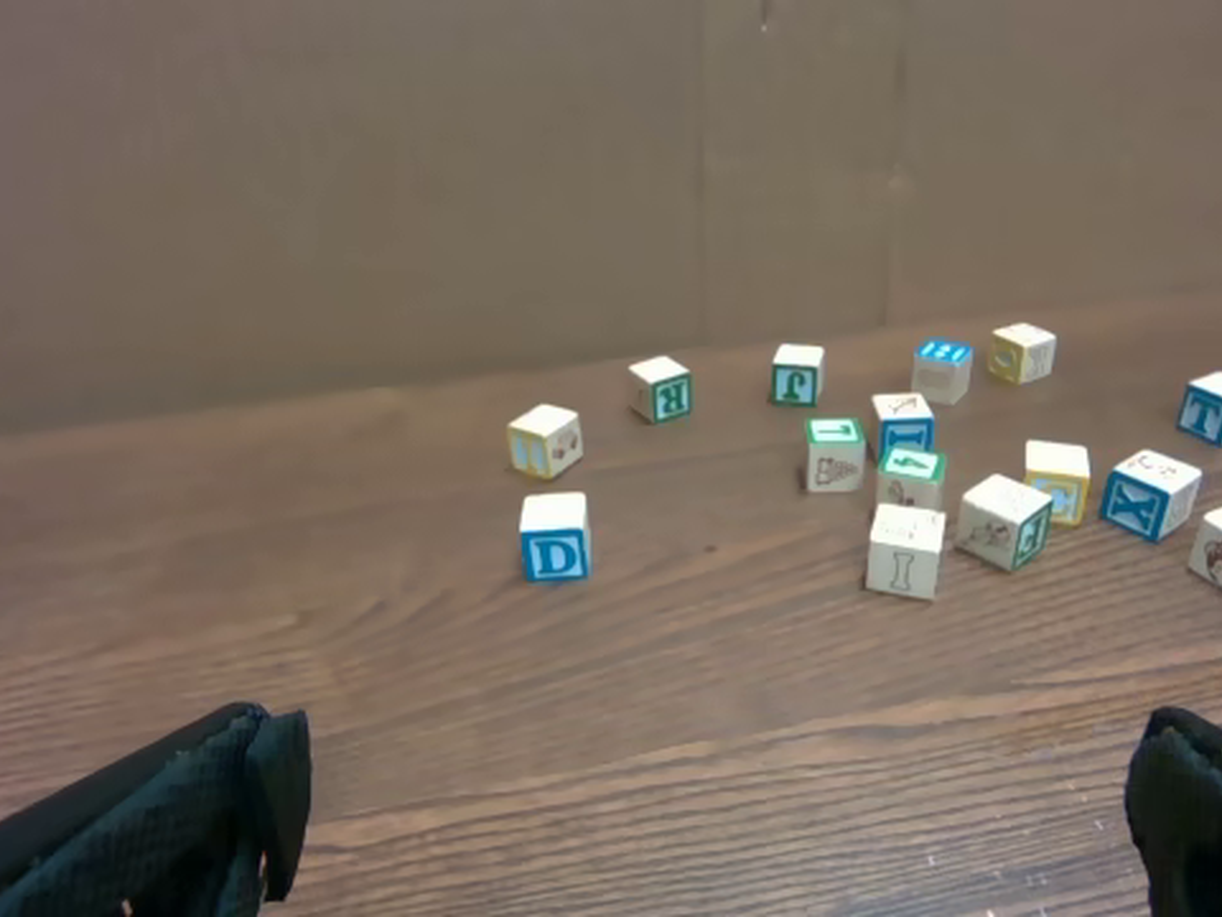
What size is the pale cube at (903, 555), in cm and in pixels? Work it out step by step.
Real size ≈ 4.0 cm
Edges: (899, 596), (910, 507)
Apparent size = √((910 − 899)² + (596 − 507)²) = 90 px
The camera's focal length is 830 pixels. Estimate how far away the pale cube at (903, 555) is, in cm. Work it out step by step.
Distance = focal length × real size / apparent size = 830 × 4.0 / 90 = 36.9 cm
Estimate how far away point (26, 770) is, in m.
0.314
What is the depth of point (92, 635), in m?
0.381
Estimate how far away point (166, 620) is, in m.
0.387
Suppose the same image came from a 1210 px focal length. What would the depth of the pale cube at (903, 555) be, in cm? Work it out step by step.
Distance = focal length × real size / apparent size = 1210 × 4.0 / 90 = 53.8 cm
